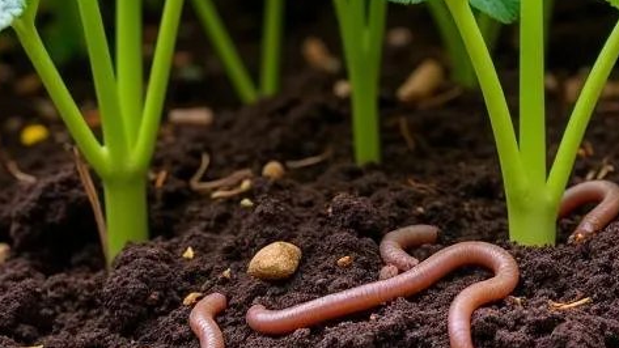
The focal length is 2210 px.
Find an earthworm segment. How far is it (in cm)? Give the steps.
Position in the image: (410, 288)
Endpoints: (246, 321), (520, 278)
Size in the image = √((520 − 246)² + (321 − 278)²) = 277 px
True size ≈ 7.0 cm
Depth = focal length × true size / size in the image = 2210 × 7.0 / 277 = 55.8 cm
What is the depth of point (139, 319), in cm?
57.9
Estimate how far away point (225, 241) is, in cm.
59.9
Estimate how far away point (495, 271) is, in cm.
56.6
